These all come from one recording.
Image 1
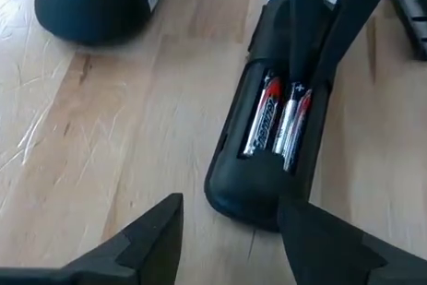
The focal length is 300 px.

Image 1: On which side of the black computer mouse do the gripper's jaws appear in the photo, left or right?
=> right
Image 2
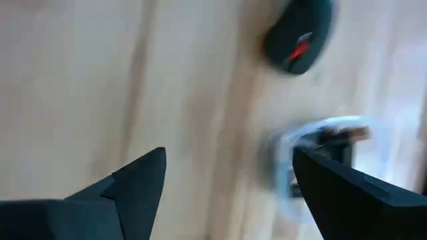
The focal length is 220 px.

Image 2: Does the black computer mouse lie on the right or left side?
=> right
